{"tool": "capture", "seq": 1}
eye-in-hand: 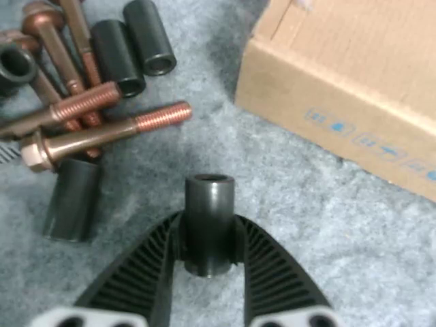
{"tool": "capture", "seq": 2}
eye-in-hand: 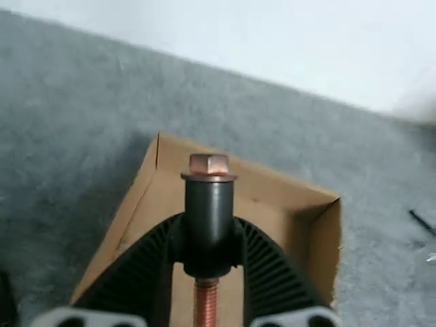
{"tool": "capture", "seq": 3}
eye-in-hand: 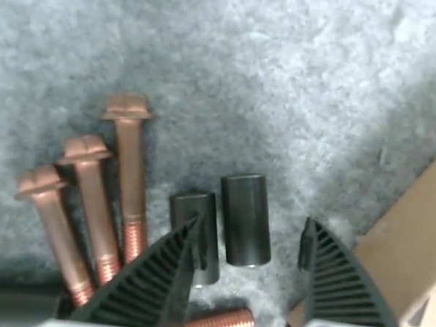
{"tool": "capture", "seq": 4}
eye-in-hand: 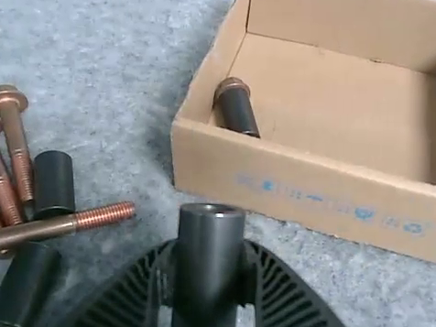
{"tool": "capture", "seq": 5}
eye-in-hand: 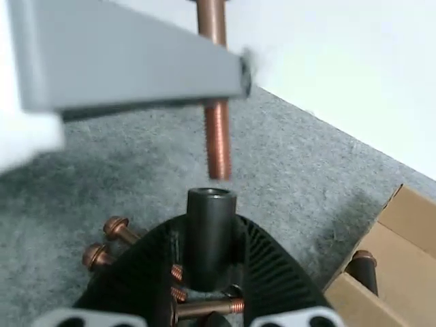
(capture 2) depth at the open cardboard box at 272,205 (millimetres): 277
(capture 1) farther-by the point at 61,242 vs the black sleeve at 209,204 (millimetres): 24
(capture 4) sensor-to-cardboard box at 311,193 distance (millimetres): 176
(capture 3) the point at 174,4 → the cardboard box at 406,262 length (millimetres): 127
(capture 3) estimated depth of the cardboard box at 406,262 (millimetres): 119
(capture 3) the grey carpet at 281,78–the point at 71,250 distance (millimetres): 100
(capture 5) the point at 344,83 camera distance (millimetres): 409
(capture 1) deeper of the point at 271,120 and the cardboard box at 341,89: point at 271,120
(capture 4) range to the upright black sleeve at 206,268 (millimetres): 113
